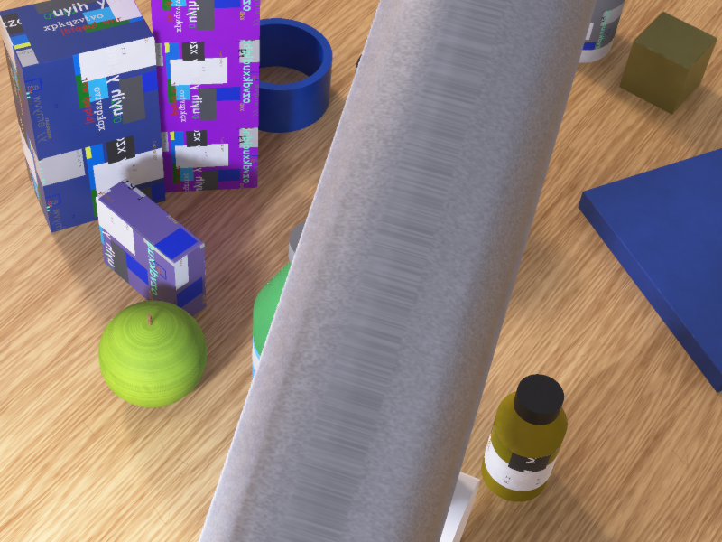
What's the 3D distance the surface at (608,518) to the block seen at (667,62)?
425 mm

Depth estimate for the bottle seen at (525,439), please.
788 mm

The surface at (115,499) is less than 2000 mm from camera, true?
yes

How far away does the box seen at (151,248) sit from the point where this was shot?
870 mm

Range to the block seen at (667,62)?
1067 mm

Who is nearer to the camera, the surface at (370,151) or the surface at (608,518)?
the surface at (370,151)

